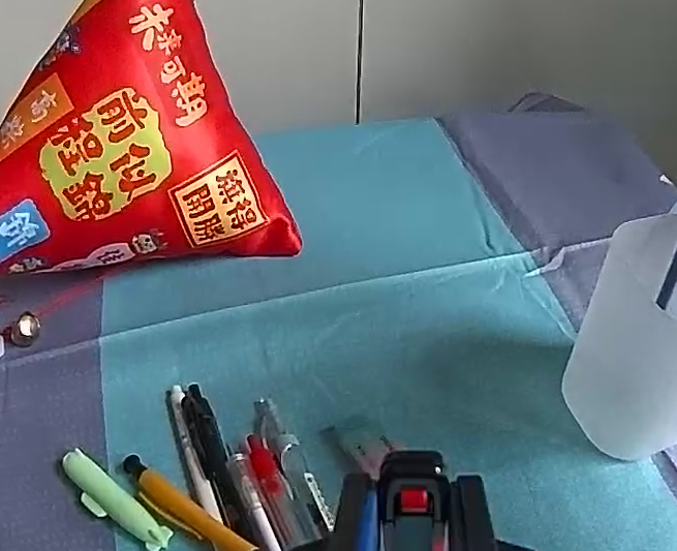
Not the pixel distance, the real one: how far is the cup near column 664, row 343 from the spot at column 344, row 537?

approx. 17.5 cm

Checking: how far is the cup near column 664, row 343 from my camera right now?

approx. 21.8 cm

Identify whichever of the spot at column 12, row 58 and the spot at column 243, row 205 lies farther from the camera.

the spot at column 12, row 58

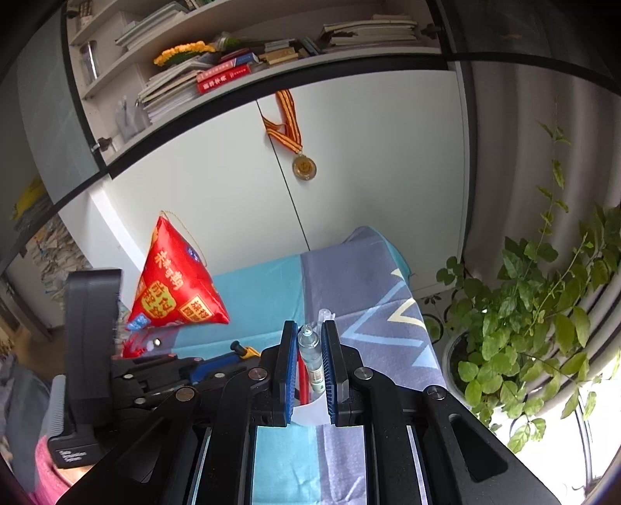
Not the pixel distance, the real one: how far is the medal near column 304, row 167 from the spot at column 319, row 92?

approx. 19.0 cm

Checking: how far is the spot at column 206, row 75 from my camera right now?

approx. 39.2 cm

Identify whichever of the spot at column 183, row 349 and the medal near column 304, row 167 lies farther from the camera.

the medal near column 304, row 167

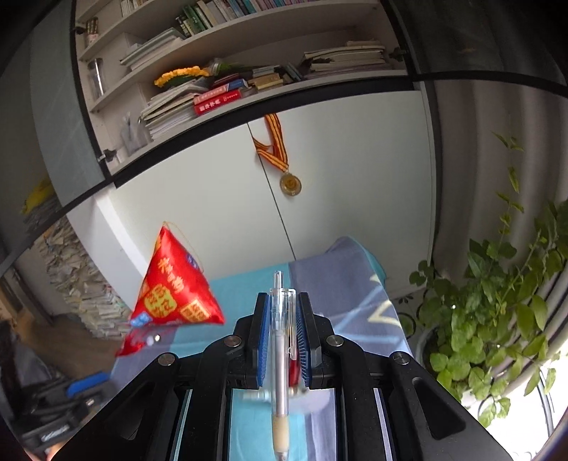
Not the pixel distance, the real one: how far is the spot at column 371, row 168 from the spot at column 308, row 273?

approx. 36.5 cm

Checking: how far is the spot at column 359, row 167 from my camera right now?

approx. 56.7 cm

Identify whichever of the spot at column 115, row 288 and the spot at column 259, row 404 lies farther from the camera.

the spot at column 115, row 288

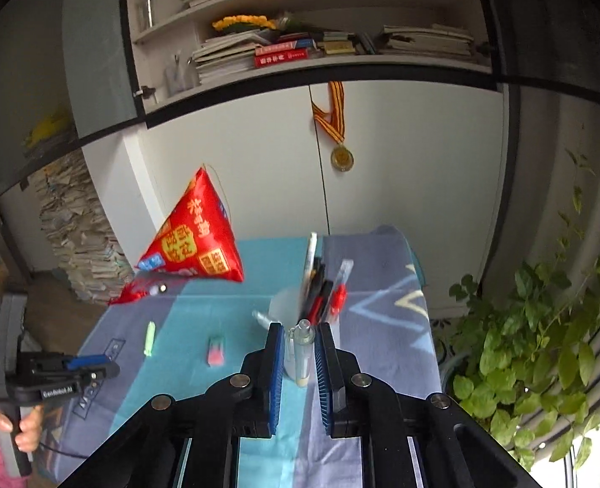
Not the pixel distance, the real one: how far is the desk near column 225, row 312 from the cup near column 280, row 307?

approx. 15.7 cm

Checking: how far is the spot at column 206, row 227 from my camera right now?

approx. 41.8 cm

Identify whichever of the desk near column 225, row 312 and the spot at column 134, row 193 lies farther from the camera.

the spot at column 134, row 193

